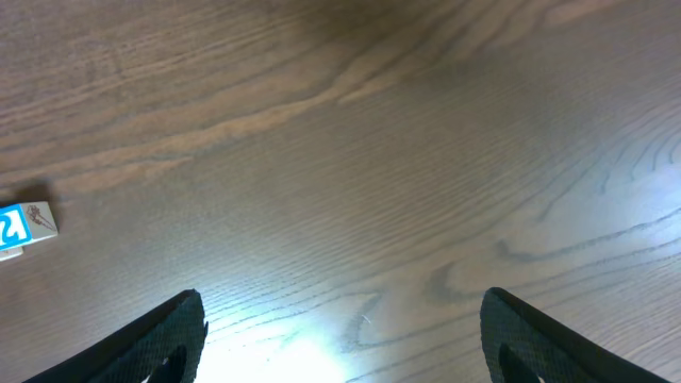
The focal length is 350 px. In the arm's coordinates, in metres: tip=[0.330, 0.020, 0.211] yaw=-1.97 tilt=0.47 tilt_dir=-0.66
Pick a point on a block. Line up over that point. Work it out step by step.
Block: at (27, 219)
Where the gripper would land: (307, 233)
Offset right in the picture ≈ -0.212 m
Offset up in the picture ≈ 0.016 m
Picture right, in the arm's axes = (cos(yaw), sin(yaw)) = (cos(-1.97), sin(-1.97)) = (-0.389, -0.921)
Picture up, in the arm's axes = (-sin(yaw), cos(yaw)) = (0.921, -0.389)
Move = offset right * picture right + offset up * picture up = -0.212 * (-0.389, -0.921) + 0.016 * (0.921, -0.389) = (0.097, 0.189) m
Target = tip + move = (0.330, 0.020) + (0.097, 0.189) = (0.427, 0.209) m
Length of the move = sqrt(0.097^2 + 0.189^2) = 0.212 m
Lined up already (within 0.02 m)? 0.212 >= 0.02, so no
